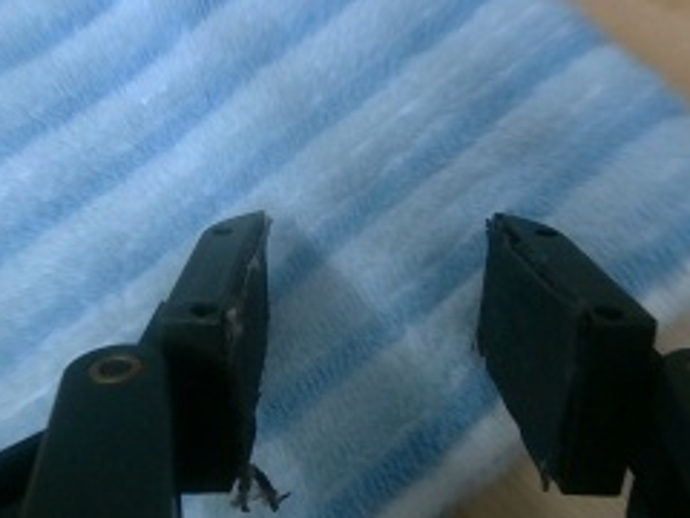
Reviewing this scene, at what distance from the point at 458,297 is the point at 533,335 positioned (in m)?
0.022

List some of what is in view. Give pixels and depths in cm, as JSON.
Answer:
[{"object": "cloth", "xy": [139, 79], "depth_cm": 13.0}]

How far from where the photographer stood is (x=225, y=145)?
120 millimetres

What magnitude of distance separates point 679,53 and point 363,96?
7.1cm

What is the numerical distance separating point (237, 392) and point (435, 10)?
0.090 meters

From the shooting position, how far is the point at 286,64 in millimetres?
126

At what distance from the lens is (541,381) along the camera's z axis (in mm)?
80

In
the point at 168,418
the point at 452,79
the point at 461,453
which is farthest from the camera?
the point at 452,79

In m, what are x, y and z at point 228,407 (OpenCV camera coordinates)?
(-0.014, 0.017, 0.074)

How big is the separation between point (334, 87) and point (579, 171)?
0.157ft

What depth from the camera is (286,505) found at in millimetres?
96

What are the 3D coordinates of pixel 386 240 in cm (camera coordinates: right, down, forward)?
(0.7, -0.3, 10.8)

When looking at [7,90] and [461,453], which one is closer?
[461,453]

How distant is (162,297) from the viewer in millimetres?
110

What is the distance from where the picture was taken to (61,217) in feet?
0.388

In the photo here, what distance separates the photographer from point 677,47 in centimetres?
13.5

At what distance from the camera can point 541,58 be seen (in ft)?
0.392

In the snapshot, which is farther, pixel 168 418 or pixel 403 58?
pixel 403 58
